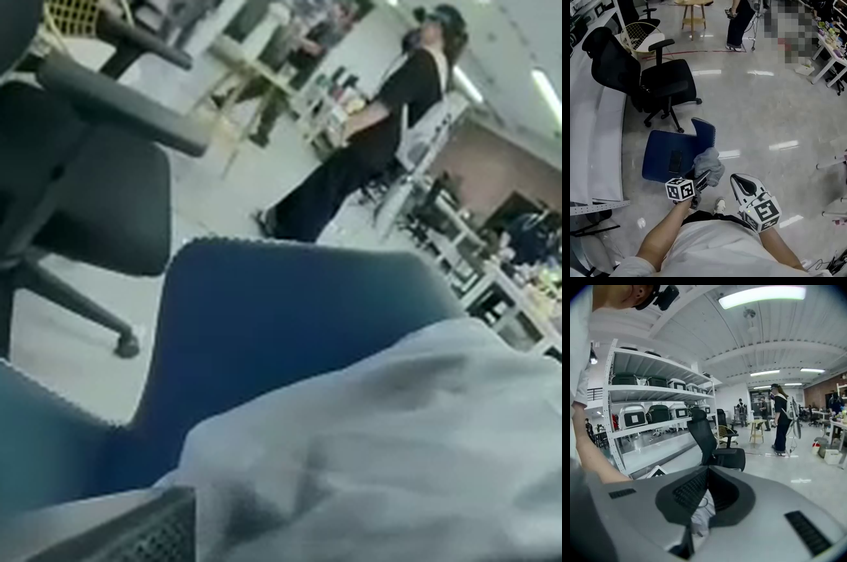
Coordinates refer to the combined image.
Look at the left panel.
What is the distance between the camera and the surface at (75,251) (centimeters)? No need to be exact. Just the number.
66
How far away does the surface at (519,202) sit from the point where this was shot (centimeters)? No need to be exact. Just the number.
393
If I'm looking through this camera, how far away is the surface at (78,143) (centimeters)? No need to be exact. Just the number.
52
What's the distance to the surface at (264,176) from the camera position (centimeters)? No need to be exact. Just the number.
306
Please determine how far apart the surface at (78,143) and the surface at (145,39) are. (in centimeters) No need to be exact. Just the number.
55
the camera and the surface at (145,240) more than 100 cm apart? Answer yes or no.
No
